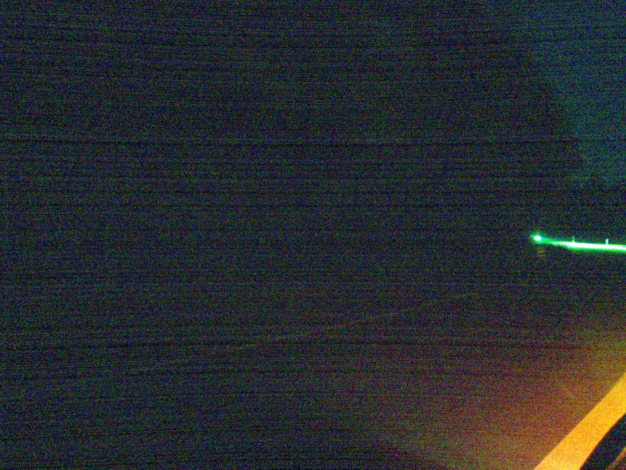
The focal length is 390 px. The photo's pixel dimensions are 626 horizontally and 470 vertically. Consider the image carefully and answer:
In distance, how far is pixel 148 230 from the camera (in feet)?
27.8

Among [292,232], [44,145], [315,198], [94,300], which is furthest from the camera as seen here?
[315,198]

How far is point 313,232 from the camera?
12316mm

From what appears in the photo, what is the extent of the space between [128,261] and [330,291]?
4.35m

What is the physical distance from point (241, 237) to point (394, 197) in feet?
21.7

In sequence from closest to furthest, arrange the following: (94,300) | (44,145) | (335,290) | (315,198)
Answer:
(94,300), (44,145), (335,290), (315,198)

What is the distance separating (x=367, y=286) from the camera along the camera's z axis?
9863 millimetres

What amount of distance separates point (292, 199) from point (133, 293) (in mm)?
6381

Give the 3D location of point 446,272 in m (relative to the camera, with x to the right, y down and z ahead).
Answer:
(4.00, 1.08, 11.58)

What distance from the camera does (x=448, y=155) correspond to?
15459 millimetres

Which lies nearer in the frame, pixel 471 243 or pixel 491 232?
pixel 471 243

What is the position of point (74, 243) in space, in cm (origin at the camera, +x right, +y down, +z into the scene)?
(-518, 17, 850)

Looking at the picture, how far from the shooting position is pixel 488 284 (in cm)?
1191

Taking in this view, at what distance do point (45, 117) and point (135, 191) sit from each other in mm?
2021

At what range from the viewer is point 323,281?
994 centimetres

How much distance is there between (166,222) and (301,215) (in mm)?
4431

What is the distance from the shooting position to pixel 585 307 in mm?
7893

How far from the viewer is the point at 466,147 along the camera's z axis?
51.1ft

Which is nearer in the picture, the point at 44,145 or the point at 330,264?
the point at 44,145

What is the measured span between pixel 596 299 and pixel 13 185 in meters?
12.4

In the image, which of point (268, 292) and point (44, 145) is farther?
point (268, 292)

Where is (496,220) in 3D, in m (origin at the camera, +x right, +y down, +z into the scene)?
(10.80, -0.83, 22.74)

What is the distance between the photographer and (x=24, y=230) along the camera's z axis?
7269 mm
